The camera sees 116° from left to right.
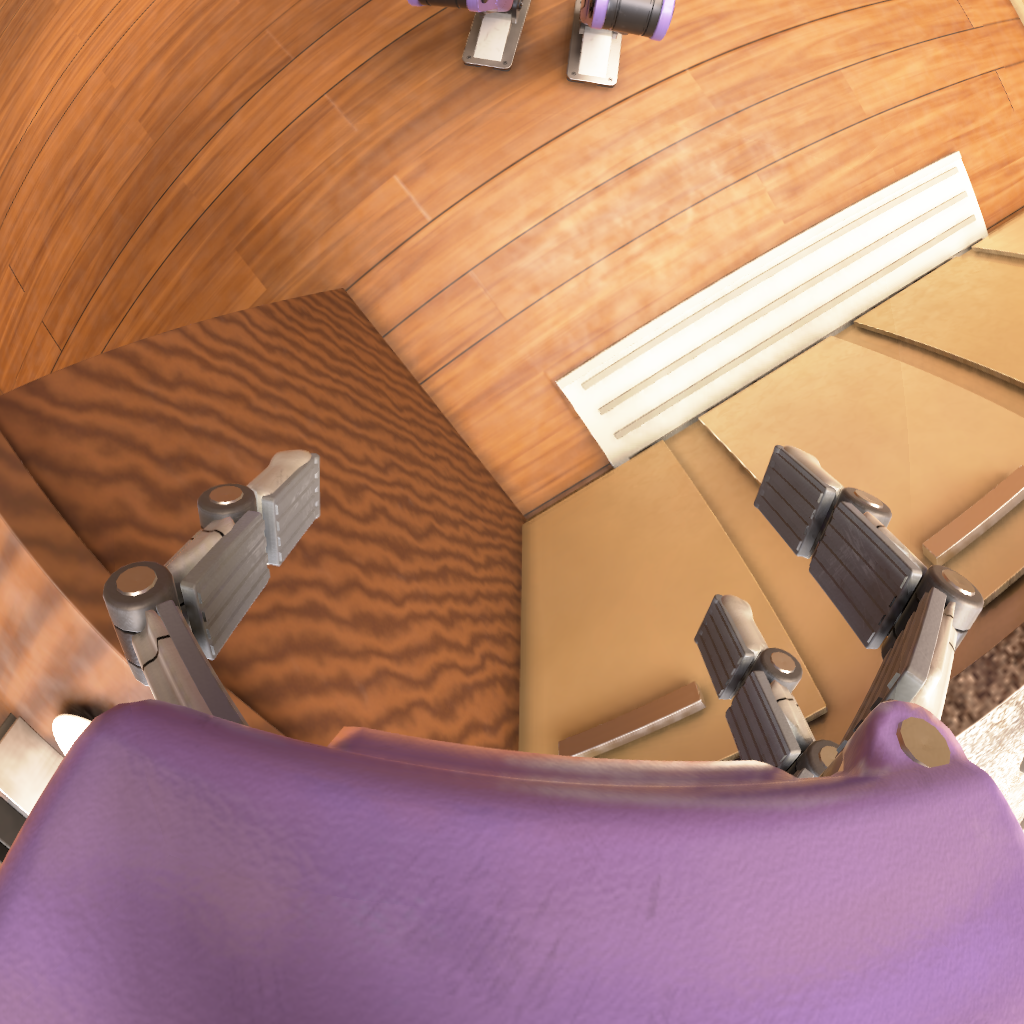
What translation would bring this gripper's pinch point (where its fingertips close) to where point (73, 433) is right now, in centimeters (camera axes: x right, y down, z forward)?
(-34.4, -6.2, 13.8)

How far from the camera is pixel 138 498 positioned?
32.3cm

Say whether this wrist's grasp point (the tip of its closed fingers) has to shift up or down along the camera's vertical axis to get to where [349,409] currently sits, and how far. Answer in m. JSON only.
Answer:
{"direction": "up", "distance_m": 0.154}

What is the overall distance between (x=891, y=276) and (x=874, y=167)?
0.866 ft

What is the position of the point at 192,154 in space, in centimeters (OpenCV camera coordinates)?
(-72.1, -80.7, 78.3)

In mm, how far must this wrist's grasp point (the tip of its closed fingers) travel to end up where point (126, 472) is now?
360

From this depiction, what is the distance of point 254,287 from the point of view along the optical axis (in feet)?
3.099

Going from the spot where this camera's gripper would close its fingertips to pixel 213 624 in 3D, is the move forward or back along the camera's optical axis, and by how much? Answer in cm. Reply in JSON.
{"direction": "back", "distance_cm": 5.9}

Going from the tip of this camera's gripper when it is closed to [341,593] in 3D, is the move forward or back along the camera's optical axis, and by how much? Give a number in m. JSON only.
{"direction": "forward", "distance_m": 0.348}

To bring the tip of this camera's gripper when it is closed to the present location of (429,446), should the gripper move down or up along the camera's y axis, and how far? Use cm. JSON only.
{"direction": "up", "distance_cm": 12.2}

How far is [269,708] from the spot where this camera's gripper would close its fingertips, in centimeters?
31.2

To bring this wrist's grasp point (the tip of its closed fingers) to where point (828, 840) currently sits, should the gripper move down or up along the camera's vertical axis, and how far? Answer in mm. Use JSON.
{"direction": "down", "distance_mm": 22}

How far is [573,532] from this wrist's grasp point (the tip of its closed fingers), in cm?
83.8

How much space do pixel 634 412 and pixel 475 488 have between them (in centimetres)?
37.6

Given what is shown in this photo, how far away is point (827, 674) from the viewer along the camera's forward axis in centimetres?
44.0

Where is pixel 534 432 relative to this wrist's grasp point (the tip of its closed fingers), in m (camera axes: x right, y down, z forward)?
(0.042, -0.175, 0.951)

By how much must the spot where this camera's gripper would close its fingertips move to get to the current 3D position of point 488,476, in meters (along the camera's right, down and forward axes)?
(-0.059, -0.080, 0.974)

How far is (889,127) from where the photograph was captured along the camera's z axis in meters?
0.695

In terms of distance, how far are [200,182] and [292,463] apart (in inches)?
46.81

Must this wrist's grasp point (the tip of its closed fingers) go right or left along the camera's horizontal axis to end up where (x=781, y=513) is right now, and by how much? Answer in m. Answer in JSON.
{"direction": "right", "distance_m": 0.067}
